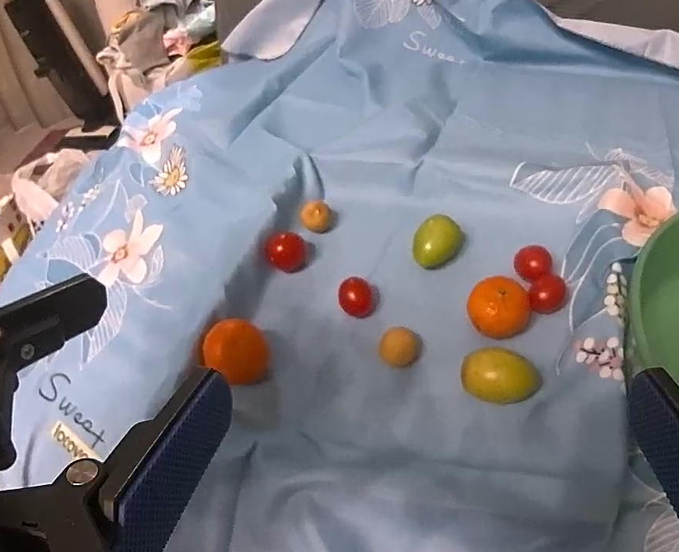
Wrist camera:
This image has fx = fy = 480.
* **real distance the spot at pixel column 367, row 404 to the soft blue cloth seen at column 433, row 517 (centimeters):** 9
* **farther-by the spot at pixel column 29, row 175 vs the soft blue cloth seen at column 433, row 517 (centimeters):** 51
* **camera depth of the green bowl seen at column 666, row 260 (centimeters):** 26
* **depth reading for the spot at pixel column 591, row 82 (centimeters):** 50
